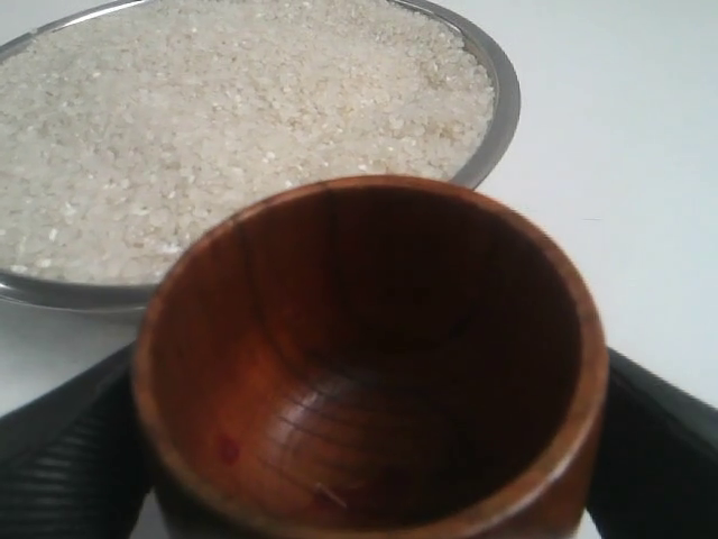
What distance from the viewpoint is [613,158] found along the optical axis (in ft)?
0.793

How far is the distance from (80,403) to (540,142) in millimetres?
224

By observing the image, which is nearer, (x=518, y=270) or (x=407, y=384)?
(x=518, y=270)

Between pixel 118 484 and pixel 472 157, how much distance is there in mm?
141

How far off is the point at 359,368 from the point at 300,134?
0.350ft

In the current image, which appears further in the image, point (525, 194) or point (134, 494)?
point (525, 194)

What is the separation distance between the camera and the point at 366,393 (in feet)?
0.403

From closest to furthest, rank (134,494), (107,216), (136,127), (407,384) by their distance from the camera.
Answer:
(134,494)
(407,384)
(107,216)
(136,127)

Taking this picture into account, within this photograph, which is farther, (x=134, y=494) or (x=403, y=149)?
(x=403, y=149)

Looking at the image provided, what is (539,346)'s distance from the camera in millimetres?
96

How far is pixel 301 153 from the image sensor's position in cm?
19.5

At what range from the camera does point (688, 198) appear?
0.723 ft

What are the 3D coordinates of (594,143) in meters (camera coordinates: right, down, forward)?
(0.106, -0.047, 0.251)

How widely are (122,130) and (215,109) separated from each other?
0.034 m

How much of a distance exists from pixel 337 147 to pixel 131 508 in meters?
0.136

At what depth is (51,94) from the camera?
0.726 feet

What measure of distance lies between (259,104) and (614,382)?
16.8cm

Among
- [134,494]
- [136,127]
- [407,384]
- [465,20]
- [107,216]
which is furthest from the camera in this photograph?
[465,20]

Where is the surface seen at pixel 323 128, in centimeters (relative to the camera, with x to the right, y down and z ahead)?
(-1.3, -4.5, 20.6)

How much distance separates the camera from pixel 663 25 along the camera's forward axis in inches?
13.39

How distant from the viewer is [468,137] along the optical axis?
19.4 centimetres

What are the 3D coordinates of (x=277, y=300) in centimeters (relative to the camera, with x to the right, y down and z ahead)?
(-1.7, 1.1, 11.3)

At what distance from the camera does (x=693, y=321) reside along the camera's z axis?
17.7cm
